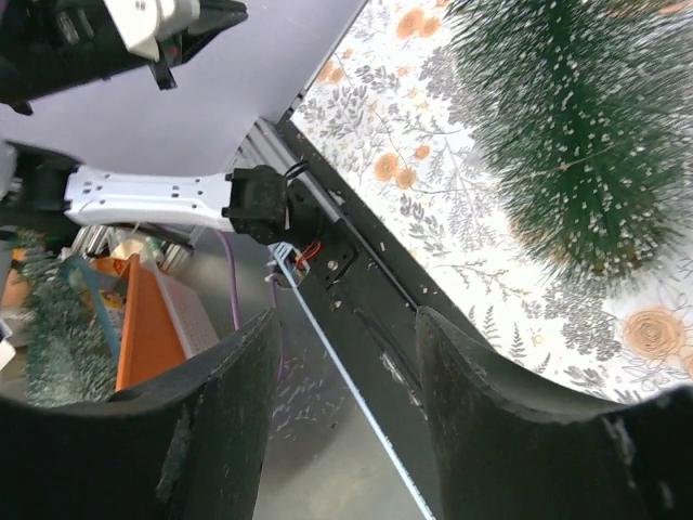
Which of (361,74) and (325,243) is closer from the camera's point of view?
(325,243)

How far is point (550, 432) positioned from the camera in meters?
0.050

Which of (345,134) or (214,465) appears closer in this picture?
(214,465)

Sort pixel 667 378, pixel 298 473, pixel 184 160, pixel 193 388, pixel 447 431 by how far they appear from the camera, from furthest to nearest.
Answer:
pixel 184 160, pixel 298 473, pixel 667 378, pixel 447 431, pixel 193 388

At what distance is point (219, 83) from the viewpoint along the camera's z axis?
739mm

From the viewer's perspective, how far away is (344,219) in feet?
1.995

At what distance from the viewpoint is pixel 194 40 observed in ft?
1.191

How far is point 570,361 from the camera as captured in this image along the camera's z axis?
0.380 metres

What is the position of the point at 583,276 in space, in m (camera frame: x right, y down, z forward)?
(0.214, 0.011, 0.388)

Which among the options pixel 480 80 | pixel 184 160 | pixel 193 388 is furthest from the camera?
pixel 184 160

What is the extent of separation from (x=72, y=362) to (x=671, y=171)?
0.736 m

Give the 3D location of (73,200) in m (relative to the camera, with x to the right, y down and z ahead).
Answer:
(-0.326, -0.075, 0.494)

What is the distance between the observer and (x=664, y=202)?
0.359 m

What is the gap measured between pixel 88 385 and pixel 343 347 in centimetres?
35.0

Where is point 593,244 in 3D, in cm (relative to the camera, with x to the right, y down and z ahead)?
(22.4, -1.9, 38.8)

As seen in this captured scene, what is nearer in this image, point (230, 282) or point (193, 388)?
point (193, 388)

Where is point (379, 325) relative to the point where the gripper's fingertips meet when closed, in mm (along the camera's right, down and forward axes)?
(37, 56, 375)

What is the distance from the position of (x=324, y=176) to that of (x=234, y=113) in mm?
263

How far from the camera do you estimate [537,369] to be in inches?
15.62

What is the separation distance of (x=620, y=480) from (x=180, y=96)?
814mm

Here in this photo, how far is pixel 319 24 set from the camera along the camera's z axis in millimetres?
748

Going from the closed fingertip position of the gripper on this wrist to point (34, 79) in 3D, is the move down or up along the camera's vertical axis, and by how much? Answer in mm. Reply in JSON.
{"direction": "up", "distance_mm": 150}

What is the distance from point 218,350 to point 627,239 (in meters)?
0.387

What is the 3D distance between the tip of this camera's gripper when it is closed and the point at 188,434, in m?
0.085

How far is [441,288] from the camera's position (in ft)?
1.581

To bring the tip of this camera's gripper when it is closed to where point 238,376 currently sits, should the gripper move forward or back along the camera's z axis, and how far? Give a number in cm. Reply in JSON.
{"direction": "back", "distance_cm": 5.3}

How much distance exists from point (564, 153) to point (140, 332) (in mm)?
561
